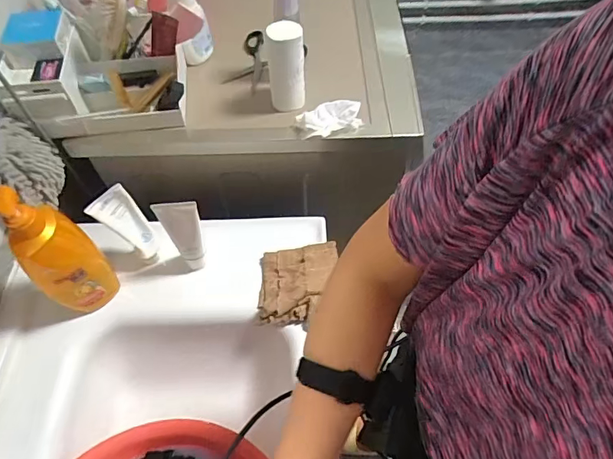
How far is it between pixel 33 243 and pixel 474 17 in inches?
76.38

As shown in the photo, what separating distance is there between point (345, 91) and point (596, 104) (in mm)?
1163

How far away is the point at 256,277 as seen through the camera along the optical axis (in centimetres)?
78.3

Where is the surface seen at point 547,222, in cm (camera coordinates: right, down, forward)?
(13.6, -0.4, 25.3)

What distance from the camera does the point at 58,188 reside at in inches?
27.00

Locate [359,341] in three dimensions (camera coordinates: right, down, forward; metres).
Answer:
(0.046, 0.098, 0.389)

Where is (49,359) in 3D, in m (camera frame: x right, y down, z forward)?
(-0.389, 0.197, 0.662)

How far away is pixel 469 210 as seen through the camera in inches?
11.26

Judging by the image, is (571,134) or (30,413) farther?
(30,413)

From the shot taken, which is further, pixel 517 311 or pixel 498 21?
pixel 498 21

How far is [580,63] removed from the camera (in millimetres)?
222

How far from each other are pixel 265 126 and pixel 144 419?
51.0 cm

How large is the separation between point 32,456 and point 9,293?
24.3cm

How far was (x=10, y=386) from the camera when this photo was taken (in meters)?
0.63

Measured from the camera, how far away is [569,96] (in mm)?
226

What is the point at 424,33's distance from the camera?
1.85 m

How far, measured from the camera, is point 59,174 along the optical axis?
68.5cm

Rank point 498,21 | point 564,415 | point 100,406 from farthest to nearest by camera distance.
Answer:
point 498,21 > point 100,406 > point 564,415

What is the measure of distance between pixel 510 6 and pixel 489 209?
6.610 ft

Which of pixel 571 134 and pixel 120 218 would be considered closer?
pixel 571 134

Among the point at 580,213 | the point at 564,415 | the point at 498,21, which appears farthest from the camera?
the point at 498,21

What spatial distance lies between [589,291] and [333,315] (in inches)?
8.12

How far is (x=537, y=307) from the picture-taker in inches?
10.07
